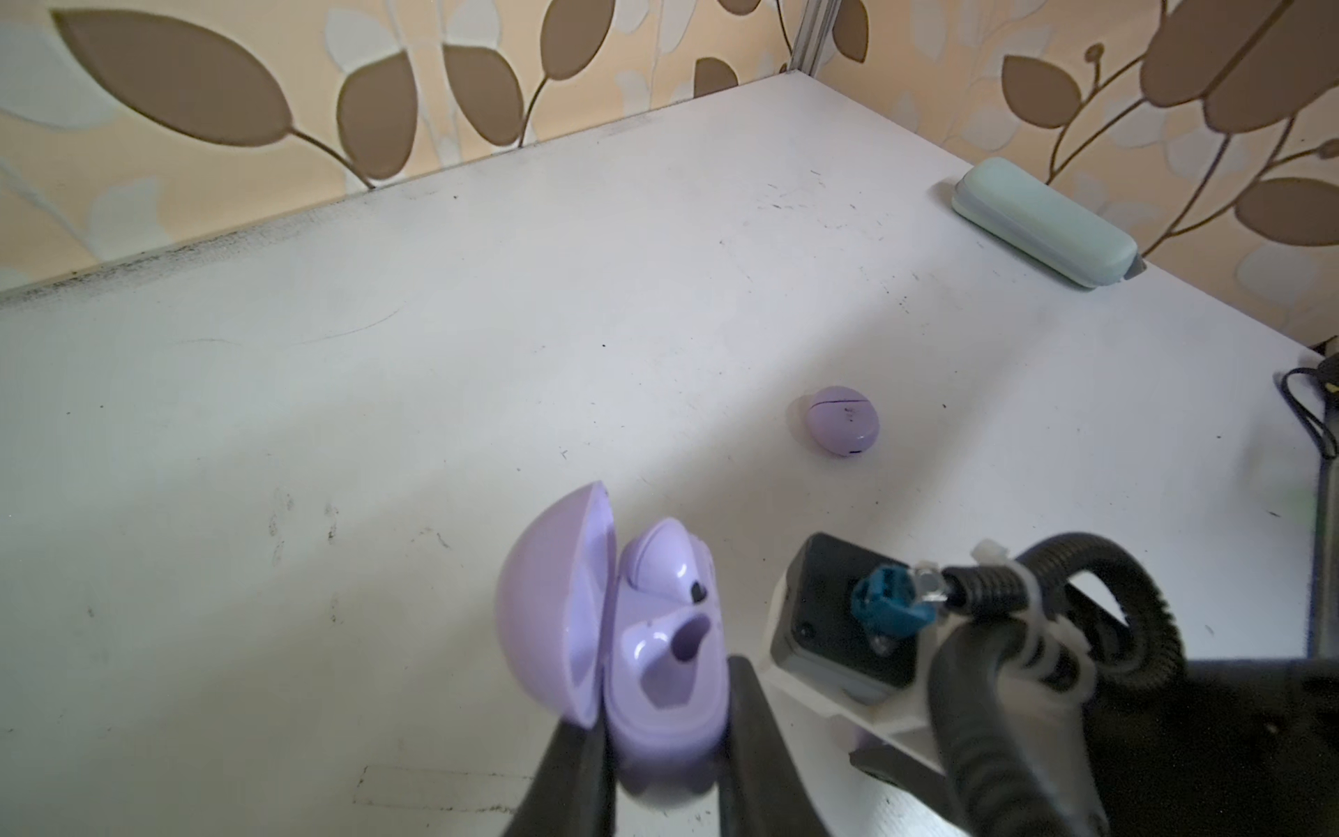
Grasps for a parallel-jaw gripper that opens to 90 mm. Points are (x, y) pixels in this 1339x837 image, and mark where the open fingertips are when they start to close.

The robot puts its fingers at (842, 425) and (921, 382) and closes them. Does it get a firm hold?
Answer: No

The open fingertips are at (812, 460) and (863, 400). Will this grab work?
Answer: Yes

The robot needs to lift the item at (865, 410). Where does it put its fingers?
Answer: [[796, 397], [882, 458]]

